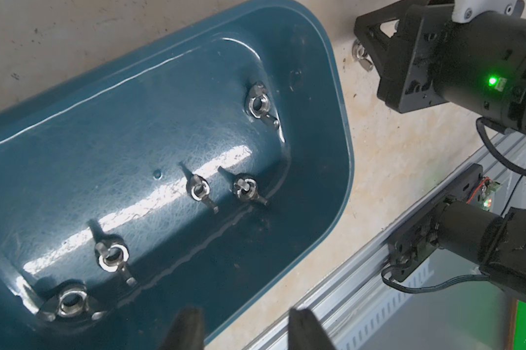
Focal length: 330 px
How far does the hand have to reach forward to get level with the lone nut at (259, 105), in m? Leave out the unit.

0.176

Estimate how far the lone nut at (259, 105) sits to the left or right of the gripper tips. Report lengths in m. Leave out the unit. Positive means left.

-0.021

